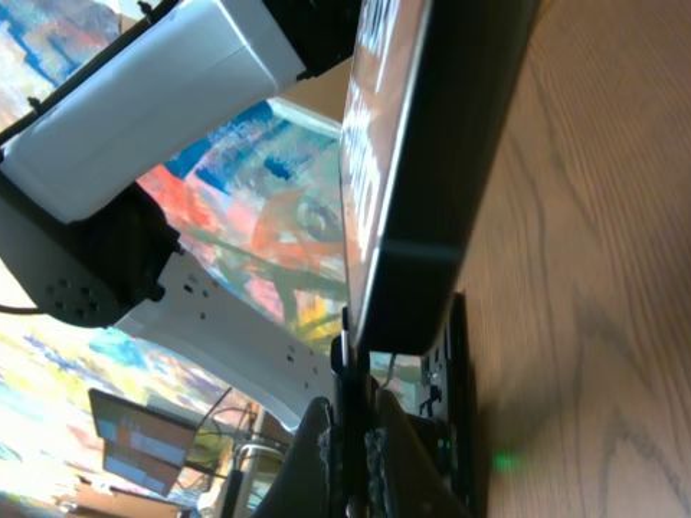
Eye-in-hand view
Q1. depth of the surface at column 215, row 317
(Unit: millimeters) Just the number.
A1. 350

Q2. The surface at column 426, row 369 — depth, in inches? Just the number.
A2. 22.0

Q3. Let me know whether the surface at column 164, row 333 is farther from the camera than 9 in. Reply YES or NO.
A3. YES

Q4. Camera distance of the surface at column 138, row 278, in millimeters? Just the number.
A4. 309

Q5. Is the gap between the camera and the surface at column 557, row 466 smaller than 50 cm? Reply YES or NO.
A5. YES

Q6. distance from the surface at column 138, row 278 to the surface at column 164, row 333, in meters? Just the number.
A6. 0.045

